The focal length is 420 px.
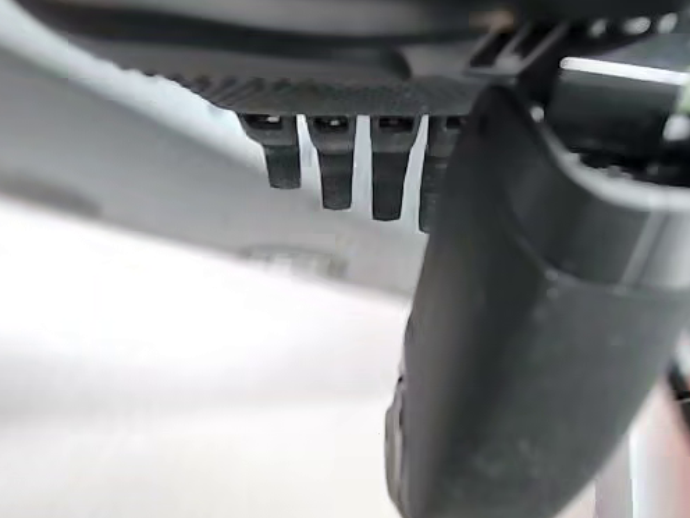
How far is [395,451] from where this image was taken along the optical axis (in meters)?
0.09

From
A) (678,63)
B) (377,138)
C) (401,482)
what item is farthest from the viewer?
(377,138)

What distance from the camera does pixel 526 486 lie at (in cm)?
6.7

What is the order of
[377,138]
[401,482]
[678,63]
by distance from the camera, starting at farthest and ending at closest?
[377,138], [401,482], [678,63]

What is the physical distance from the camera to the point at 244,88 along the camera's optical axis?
0.07m

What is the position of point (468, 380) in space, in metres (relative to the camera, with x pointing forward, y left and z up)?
(0.062, -0.018, -0.018)

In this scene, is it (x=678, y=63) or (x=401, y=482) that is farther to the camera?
(x=401, y=482)

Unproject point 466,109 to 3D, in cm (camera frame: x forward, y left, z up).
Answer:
(7.2, -2.1, 2.6)

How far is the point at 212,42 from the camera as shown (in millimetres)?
54

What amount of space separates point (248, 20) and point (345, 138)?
0.09 meters

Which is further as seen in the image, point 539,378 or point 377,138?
point 377,138

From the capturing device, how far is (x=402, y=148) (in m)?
0.13

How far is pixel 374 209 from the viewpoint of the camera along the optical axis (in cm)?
16.6

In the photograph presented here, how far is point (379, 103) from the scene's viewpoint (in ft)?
0.24

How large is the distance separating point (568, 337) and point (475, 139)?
29 mm

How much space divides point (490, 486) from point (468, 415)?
0.048ft

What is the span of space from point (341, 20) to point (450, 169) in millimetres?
26

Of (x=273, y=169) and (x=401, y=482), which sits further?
(x=273, y=169)

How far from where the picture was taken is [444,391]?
6.7 centimetres

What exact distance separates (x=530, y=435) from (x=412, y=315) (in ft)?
0.09

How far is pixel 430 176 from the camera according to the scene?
13.0 centimetres

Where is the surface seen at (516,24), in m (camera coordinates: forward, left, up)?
(0.049, -0.020, 0.028)

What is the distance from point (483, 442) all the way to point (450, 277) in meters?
0.03
